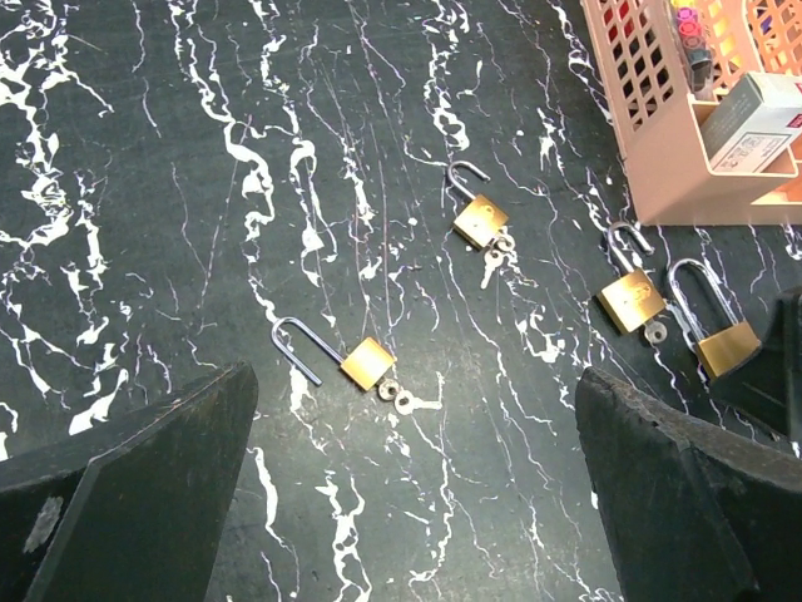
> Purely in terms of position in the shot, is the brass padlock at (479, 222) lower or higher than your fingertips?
Higher.
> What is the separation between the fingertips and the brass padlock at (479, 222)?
29.2 centimetres.
